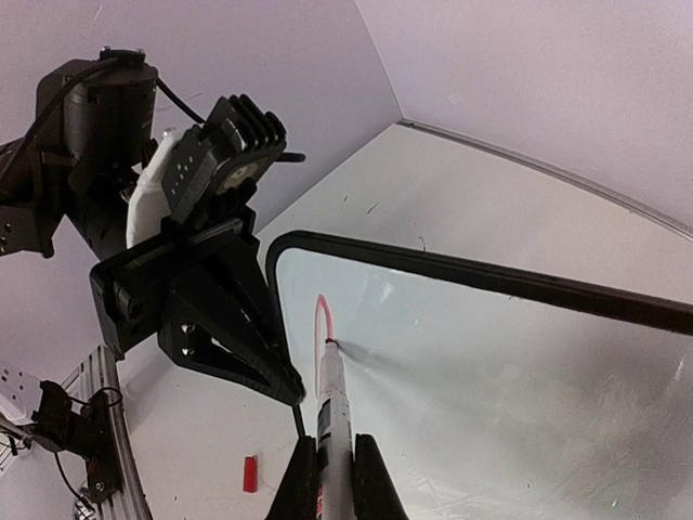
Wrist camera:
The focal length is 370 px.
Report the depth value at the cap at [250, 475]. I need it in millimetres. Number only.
356
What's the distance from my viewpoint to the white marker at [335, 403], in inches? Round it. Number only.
4
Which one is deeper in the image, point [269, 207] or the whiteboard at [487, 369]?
point [269, 207]
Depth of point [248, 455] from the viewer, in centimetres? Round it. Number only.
38
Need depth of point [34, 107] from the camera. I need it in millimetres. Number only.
370
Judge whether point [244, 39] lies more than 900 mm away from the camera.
No
